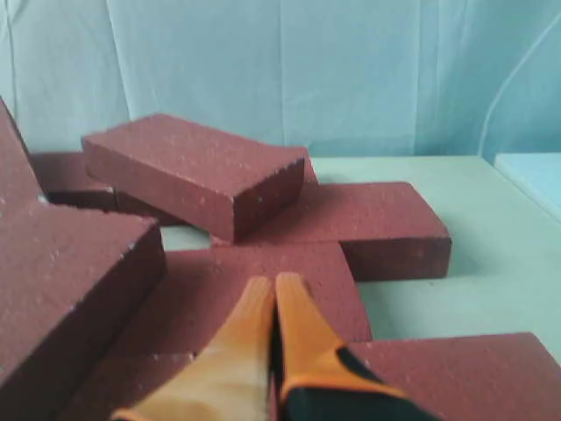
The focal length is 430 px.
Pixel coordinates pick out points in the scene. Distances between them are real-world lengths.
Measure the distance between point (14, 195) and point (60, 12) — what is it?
327 millimetres

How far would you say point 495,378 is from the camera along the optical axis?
0.275 metres

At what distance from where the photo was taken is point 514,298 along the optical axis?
41.5cm

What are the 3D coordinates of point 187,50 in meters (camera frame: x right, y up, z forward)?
(-0.140, 0.214, 0.656)

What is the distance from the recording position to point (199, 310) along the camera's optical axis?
1.073ft

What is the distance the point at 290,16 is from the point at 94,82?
319mm

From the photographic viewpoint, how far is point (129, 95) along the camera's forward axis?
2.248 ft

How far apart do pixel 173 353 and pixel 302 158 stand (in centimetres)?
24.3

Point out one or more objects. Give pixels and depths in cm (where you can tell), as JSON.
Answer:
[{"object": "flat brick", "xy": [299, 267]}, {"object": "tilted brick", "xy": [193, 166], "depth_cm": 43.1}]

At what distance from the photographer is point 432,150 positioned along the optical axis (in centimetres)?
73.1

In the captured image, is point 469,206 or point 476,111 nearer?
point 469,206

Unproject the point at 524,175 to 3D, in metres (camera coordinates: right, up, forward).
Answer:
(0.348, 0.023, 0.621)

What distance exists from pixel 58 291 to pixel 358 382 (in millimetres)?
259

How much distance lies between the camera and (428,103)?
69.6cm

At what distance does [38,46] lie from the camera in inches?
25.68

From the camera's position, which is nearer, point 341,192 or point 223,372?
point 223,372

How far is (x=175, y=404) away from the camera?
61 mm

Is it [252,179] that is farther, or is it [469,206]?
[469,206]
